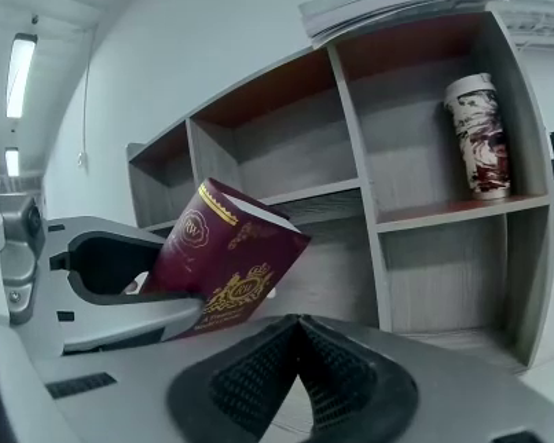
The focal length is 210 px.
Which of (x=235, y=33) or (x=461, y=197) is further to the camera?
(x=235, y=33)

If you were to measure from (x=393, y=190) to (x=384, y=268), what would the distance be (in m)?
0.154

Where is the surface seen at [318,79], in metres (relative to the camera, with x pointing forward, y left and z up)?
(0.318, -0.068, 0.254)

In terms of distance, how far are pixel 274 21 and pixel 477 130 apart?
522 mm

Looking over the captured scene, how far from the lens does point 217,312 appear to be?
18.7 cm

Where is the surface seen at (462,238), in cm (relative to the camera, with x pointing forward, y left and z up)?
(29.1, -33.5, -3.5)

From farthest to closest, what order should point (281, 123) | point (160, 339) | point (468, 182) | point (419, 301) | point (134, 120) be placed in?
point (134, 120)
point (281, 123)
point (419, 301)
point (468, 182)
point (160, 339)

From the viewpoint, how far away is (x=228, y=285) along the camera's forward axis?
17.1cm

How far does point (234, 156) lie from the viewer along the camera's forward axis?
486 mm

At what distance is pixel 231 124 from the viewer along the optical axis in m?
0.458

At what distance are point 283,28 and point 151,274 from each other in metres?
0.572

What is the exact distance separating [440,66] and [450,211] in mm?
283

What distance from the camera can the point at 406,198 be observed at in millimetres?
330

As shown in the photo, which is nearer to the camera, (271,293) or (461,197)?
(461,197)

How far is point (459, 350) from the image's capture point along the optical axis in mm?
257

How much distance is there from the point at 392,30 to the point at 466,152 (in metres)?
0.207

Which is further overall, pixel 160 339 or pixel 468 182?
pixel 468 182

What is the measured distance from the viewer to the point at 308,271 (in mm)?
457

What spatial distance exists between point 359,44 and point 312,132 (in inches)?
7.43

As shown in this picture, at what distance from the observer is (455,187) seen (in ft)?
0.923

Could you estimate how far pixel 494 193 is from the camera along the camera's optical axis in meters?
0.199

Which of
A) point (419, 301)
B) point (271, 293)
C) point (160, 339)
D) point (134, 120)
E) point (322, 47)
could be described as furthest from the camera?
point (134, 120)

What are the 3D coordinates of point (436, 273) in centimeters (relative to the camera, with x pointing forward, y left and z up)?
(32.2, -30.0, -10.3)
